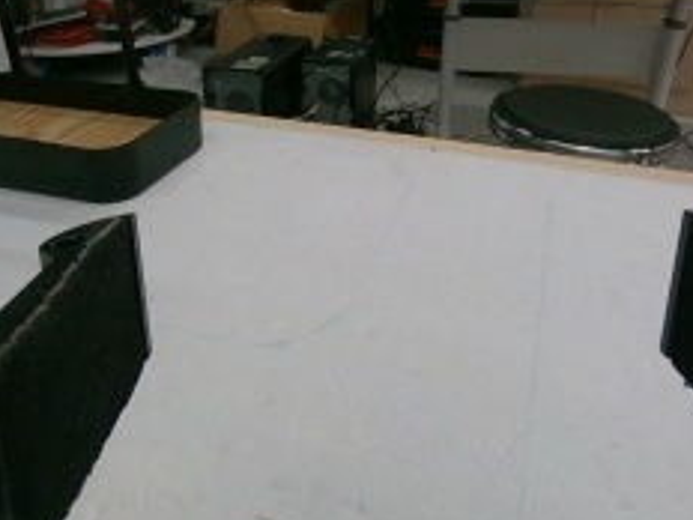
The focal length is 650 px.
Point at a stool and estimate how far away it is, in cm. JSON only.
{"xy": [554, 118], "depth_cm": 108.6}
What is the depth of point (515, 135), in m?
1.074
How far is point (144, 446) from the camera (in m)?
0.190
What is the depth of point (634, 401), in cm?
20.9
